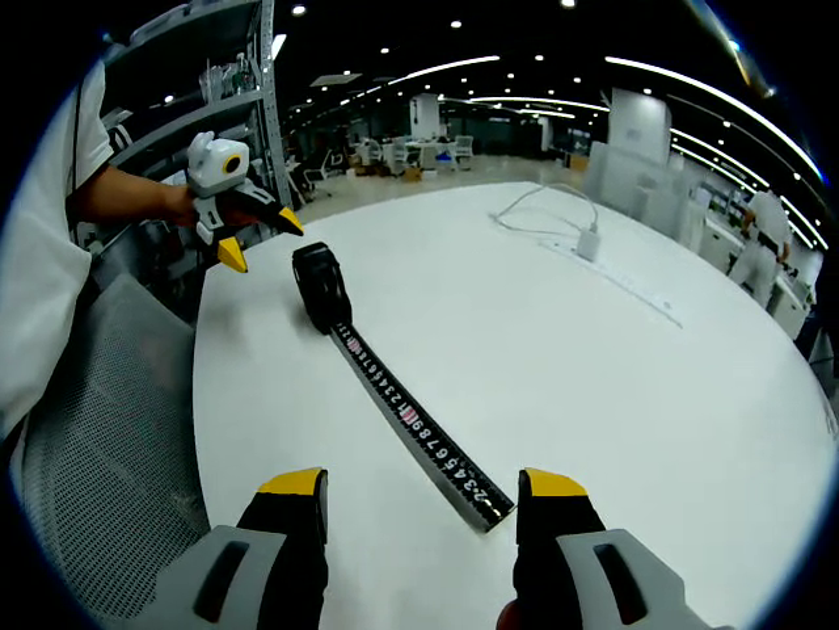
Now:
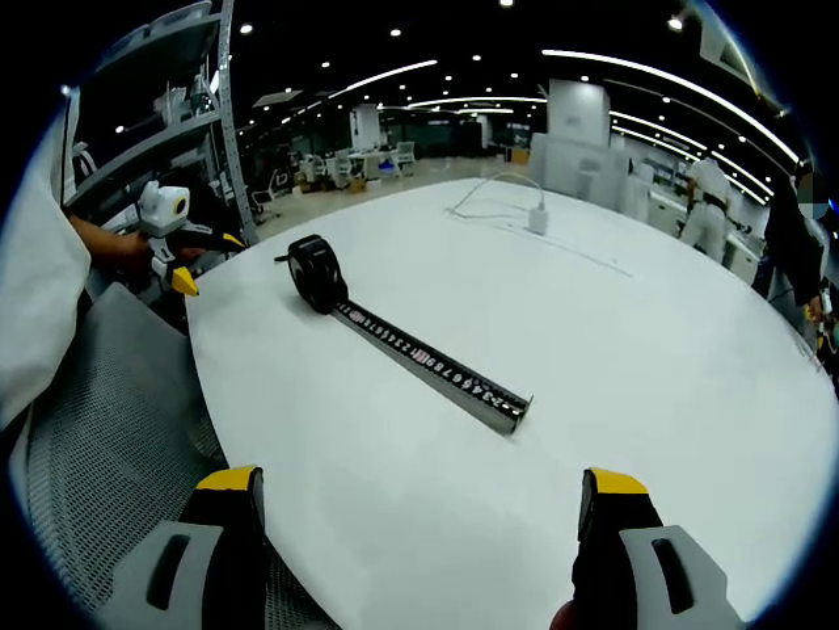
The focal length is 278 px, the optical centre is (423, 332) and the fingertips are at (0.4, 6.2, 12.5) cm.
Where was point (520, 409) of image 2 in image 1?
[503, 510]
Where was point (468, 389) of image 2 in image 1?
[450, 470]
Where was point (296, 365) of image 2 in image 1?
[281, 392]
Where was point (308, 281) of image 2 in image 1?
[309, 296]
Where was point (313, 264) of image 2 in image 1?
[314, 278]
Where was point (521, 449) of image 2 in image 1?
[491, 552]
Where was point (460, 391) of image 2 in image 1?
[440, 472]
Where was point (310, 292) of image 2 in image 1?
[310, 307]
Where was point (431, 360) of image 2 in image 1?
[419, 423]
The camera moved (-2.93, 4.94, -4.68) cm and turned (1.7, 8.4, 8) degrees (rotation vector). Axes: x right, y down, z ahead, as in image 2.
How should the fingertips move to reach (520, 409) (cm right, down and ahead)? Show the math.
Same point in image 1: (503, 510)
Lens distortion: too large to triangulate
Depth by eye ≈ 19.1 cm
Right of the camera ≈ 7.2 cm
Down from the camera ≈ 5.7 cm
From the fingertips = (right, down, depth) − fingertips = (7.2, 5.7, 19.1) − (0.4, 6.2, 12.5) = (6.8, -0.5, 6.6) cm
Would the fingertips close on that exact spot? no
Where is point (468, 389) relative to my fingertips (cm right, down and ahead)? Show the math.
Same point in image 1: (450, 470)
Lens distortion: too large to triangulate
Depth by eye ≈ 21.5 cm
Right of the camera ≈ 3.6 cm
Down from the camera ≈ 4.5 cm
From the fingertips = (right, down, depth) − fingertips = (3.6, 4.5, 21.5) − (0.4, 6.2, 12.5) = (3.2, -1.7, 9.0) cm
Would the fingertips close on that exact spot? no
